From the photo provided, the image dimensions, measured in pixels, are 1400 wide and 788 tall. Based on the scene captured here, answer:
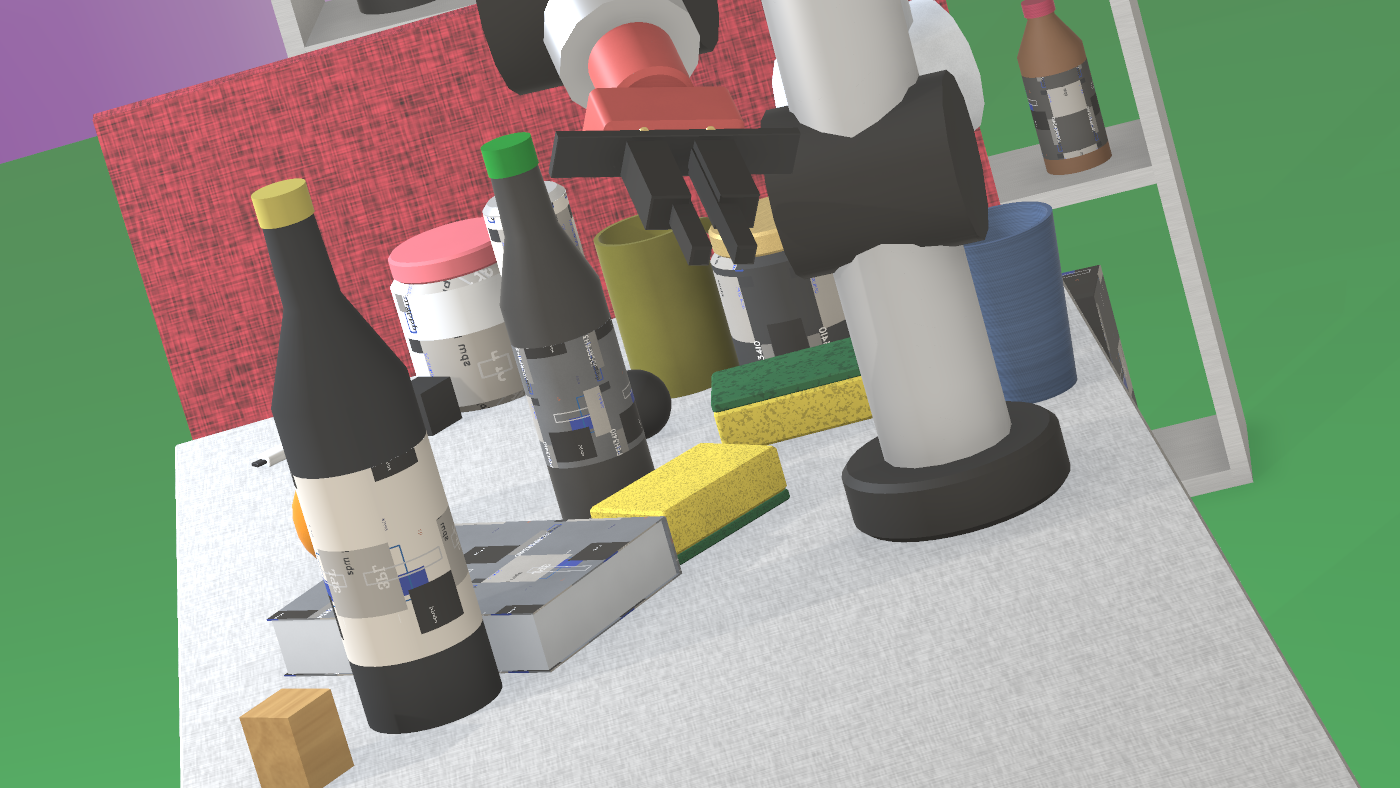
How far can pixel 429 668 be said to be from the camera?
3.151 m

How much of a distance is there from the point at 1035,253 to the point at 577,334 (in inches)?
10.53

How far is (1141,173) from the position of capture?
5.395 meters

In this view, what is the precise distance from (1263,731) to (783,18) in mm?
555

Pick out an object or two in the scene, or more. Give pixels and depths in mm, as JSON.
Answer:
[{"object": "block", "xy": [297, 739], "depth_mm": 3104}, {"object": "cup", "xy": [1024, 301], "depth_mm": 3386}]

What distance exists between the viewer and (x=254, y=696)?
10.797ft

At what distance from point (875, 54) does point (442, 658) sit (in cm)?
40.1

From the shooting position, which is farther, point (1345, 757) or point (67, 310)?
point (67, 310)

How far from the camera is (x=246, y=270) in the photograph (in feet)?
13.413

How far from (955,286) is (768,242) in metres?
0.342

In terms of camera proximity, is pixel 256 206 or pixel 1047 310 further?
pixel 1047 310

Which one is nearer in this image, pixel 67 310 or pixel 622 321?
pixel 622 321

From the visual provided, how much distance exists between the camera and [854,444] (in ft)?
11.247

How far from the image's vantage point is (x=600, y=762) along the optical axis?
3.041 m

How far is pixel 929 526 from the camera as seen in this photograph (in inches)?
126.89

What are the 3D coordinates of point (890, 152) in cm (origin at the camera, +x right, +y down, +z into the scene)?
(10.3, -13.0, 317.5)

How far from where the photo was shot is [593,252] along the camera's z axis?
4.107 m

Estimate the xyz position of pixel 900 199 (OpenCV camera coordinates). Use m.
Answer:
(0.108, -0.105, 3.178)
